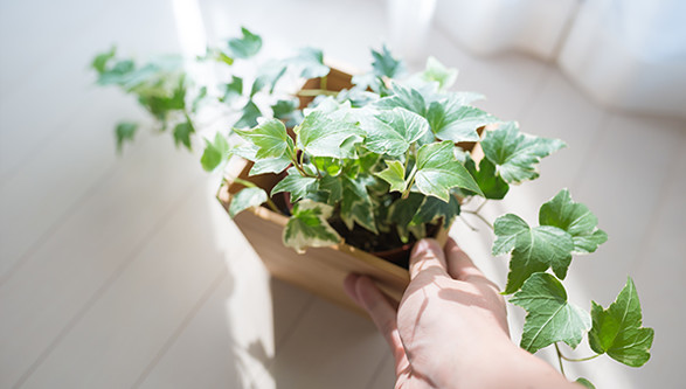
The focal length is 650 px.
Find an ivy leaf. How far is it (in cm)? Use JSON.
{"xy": [621, 330], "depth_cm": 38.5}
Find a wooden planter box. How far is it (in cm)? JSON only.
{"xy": [316, 259], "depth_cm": 53.1}
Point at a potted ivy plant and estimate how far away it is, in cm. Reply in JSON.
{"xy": [378, 178], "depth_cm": 47.9}
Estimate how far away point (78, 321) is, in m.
0.694
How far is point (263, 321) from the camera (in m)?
0.689
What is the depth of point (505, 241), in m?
0.404
